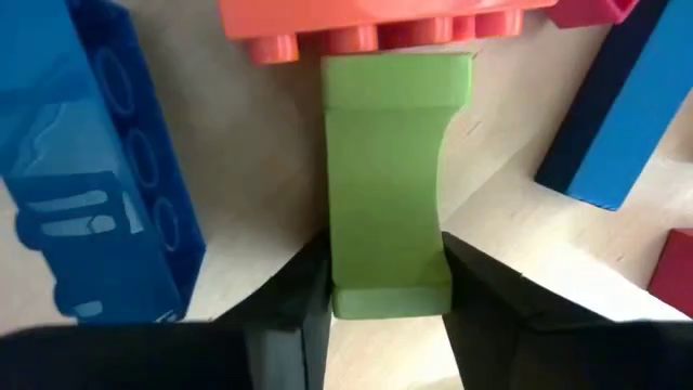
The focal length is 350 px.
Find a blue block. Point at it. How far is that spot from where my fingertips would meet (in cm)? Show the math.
Where the fingertips would meet: pixel (378, 254), depth ~ 10.9 cm
Blue block: pixel (639, 81), depth ~ 9.6 cm
Forward = object depth - fingertip depth = 9.6 - 10.9 = -1.3 cm
Right of the fingertips ~ 7.1 cm
Down from the fingertips ~ -5.0 cm
Distance = sqrt(forward**2 + right**2 + down**2) = sqrt((-1.3)**2 + 7.1**2 + (-5.0)**2) = 8.8 cm
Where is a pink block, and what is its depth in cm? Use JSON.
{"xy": [574, 16], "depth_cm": 8.8}
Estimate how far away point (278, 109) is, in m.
0.090
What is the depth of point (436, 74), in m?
0.076
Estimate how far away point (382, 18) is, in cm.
6.2
